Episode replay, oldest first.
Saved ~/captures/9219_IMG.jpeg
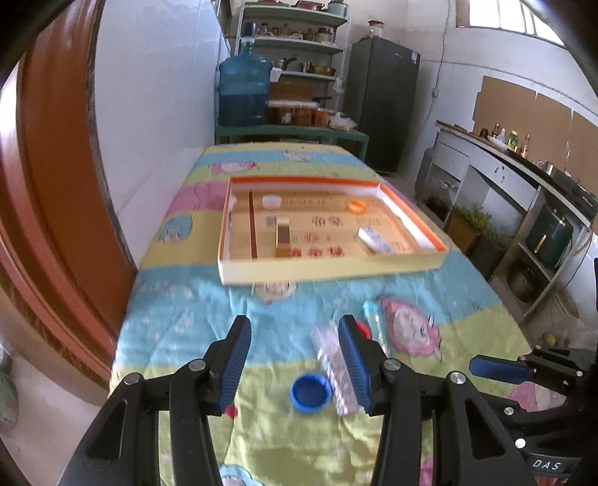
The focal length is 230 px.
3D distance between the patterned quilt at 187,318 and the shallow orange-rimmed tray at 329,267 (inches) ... 6.1
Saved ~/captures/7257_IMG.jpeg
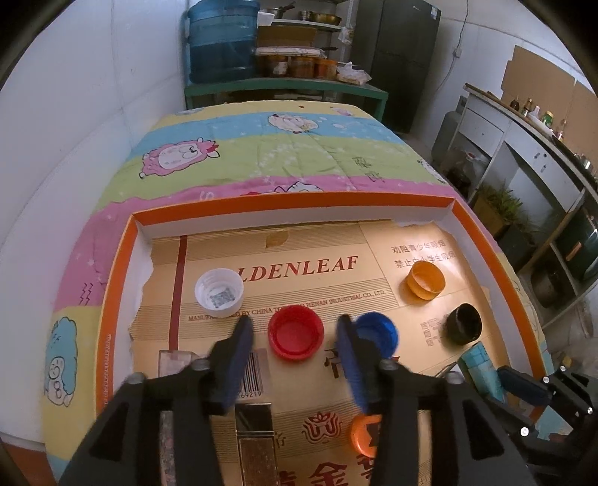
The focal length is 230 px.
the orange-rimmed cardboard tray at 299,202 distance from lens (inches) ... 6.7
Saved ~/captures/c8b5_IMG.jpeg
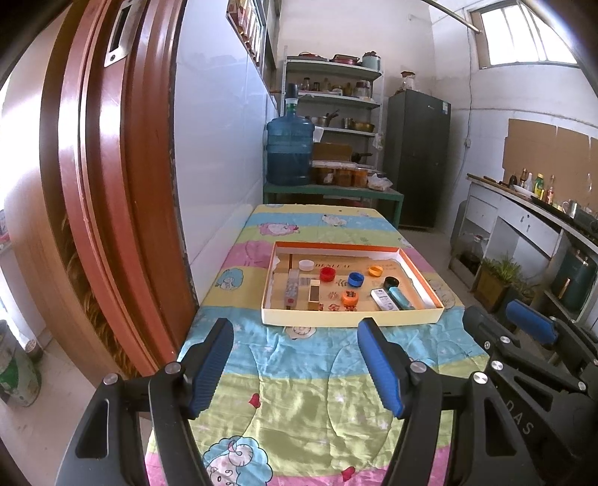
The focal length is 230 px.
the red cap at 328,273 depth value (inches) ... 17.6
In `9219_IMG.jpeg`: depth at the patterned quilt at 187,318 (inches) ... 7.8
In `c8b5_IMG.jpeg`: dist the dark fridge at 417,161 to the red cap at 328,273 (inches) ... 83.1
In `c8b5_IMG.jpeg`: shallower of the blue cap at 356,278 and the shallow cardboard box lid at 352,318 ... shallow cardboard box lid
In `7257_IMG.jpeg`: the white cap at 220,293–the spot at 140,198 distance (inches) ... 6.5
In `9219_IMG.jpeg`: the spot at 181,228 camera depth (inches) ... 12.0
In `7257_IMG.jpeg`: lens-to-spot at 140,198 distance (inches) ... 7.9
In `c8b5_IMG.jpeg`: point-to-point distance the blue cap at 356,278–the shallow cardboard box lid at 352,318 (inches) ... 4.8
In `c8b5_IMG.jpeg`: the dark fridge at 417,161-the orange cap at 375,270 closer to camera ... orange cap
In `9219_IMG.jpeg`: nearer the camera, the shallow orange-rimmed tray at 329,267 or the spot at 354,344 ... spot at 354,344
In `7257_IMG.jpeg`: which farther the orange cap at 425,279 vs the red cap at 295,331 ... orange cap
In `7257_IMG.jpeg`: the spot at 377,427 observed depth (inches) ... 3.5
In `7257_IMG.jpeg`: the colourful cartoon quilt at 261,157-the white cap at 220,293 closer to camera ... white cap
